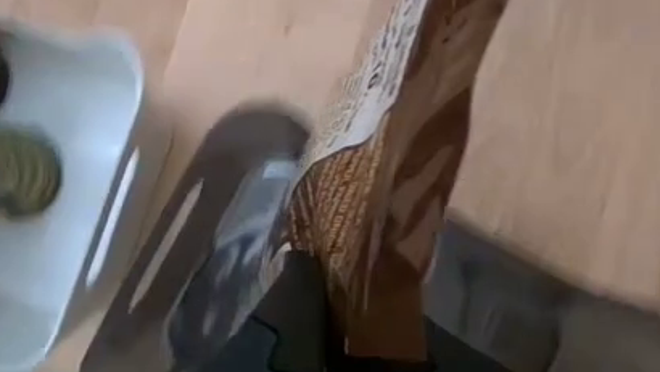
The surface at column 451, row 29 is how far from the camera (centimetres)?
7.8
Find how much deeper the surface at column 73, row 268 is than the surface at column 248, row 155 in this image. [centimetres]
4.8
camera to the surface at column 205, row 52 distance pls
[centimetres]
27.0
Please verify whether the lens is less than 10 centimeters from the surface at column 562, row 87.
No.
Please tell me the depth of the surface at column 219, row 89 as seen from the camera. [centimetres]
26.9
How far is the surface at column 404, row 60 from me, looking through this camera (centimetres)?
7.8
